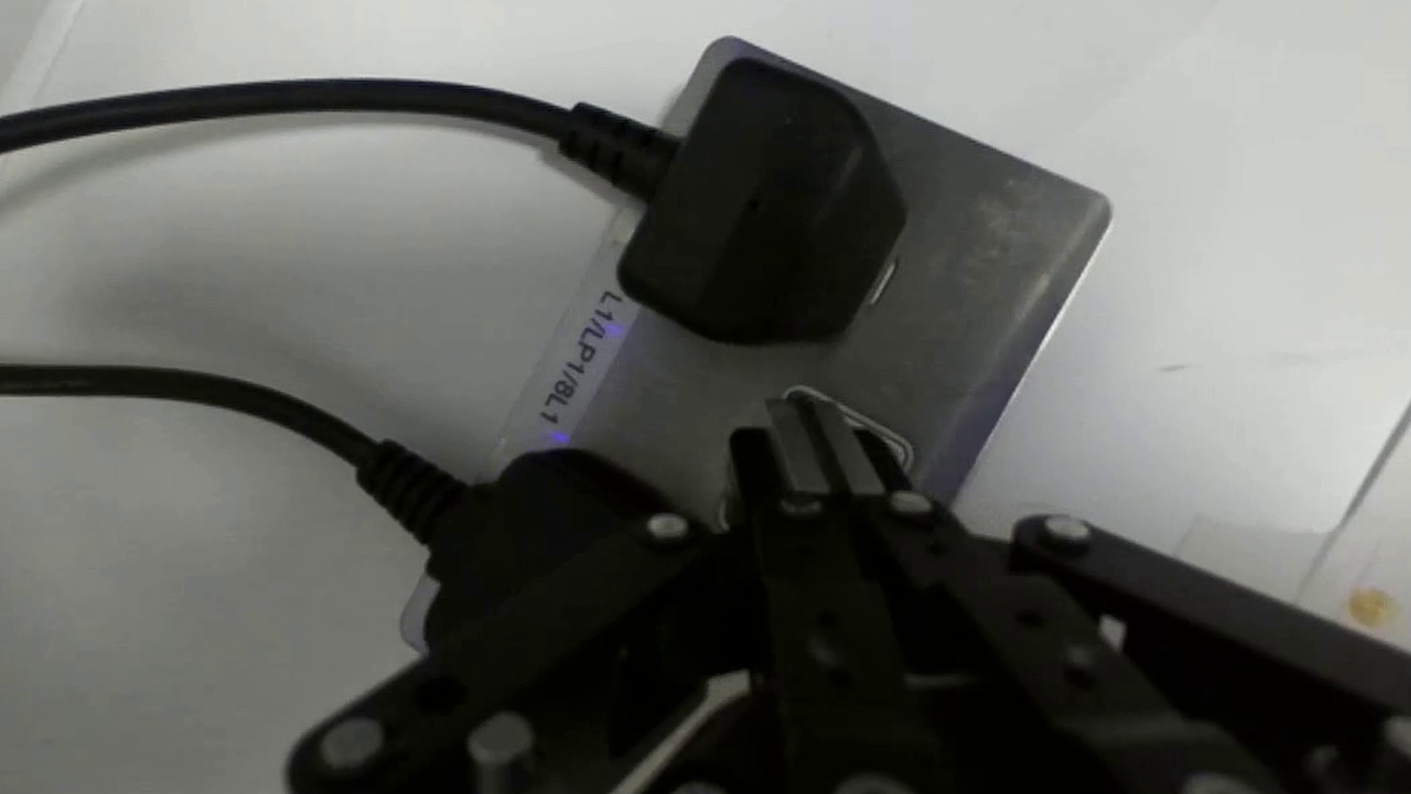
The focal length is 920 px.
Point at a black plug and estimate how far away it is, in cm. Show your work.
Pixel: (773, 221)
Edges: (621, 258), (877, 145)
Span in pixels = √((877 - 621)² + (258 - 145)²) = 280 px
Physical span ≈ 4.9 cm
Distance from the camera = focal length · physical span / span in pixels = 920 · 4.9 / 280 = 16.1 cm
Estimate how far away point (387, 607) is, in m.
0.206
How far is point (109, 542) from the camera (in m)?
0.227
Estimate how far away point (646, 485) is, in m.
0.188
